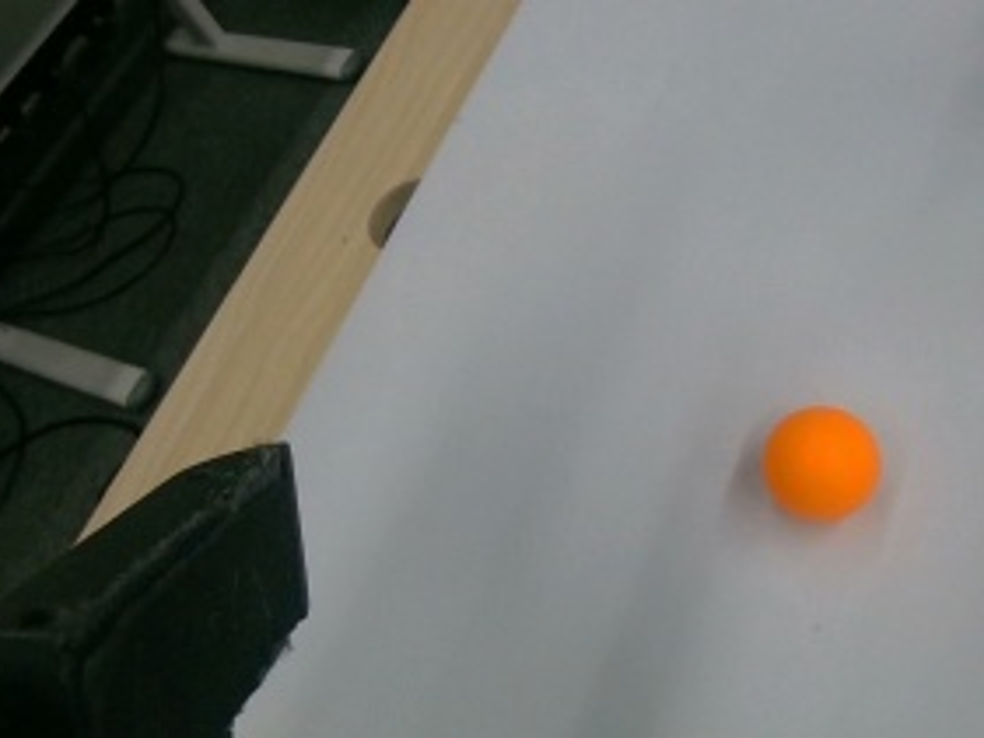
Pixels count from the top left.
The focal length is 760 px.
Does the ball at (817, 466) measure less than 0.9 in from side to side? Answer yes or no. no
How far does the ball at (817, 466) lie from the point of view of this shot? 25.4 cm
